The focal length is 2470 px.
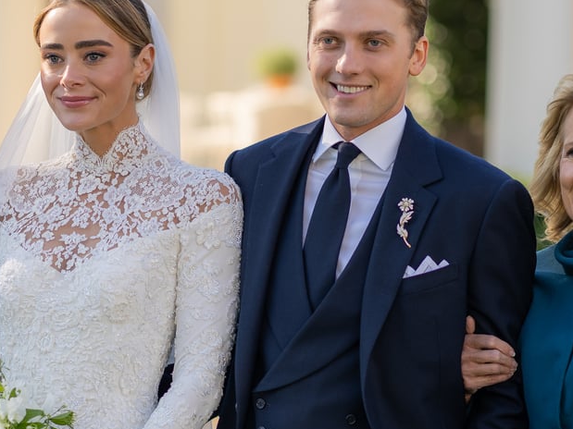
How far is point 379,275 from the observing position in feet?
22.1

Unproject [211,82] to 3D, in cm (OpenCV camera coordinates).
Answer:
(-99, -175, 3275)

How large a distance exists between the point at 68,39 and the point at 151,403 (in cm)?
110

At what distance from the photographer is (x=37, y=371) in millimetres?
7193

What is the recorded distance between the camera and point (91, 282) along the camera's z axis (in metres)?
7.13

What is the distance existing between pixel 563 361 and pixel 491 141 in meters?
17.8

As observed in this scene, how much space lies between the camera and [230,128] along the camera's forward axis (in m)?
27.9

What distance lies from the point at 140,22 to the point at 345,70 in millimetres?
717

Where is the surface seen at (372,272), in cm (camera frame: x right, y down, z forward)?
(23, 16, 675)

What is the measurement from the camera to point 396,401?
265 inches

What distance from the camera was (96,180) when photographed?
24.8ft

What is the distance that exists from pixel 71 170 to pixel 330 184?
0.94 m

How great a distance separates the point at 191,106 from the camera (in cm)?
3033

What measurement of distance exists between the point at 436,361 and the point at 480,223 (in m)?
0.40

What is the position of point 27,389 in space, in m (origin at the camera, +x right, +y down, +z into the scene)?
(-0.71, 0.48, 6.76)

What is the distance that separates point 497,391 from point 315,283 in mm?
589

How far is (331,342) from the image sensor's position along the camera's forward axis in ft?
22.3

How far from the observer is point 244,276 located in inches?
280
